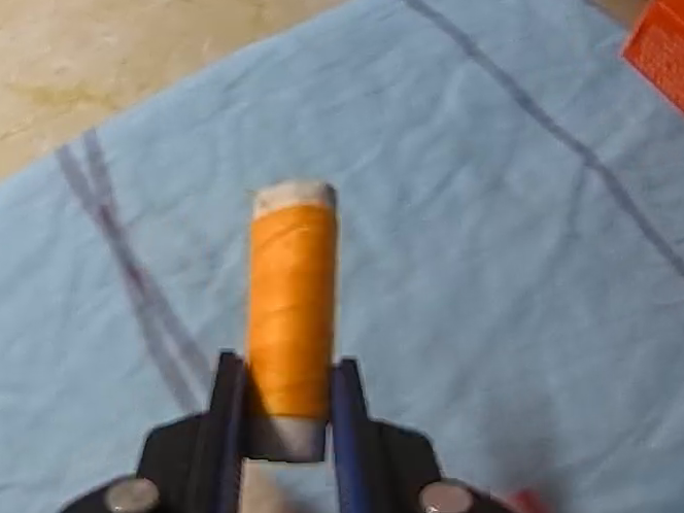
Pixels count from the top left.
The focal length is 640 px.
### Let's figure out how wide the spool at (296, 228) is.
1.6cm

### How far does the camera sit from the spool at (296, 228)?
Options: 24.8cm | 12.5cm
12.5cm

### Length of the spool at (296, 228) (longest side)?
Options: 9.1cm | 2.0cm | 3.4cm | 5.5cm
5.5cm

